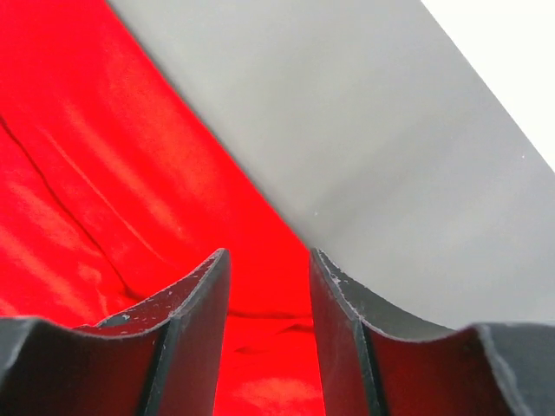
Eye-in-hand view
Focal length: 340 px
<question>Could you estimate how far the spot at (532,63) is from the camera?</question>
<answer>It's 23.1 cm away.</answer>
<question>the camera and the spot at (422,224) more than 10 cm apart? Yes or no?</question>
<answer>yes</answer>
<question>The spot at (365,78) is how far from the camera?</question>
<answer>The camera is 25.6 cm from the spot at (365,78).</answer>
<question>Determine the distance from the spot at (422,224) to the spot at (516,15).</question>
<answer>Estimated: 15.0 cm.</answer>
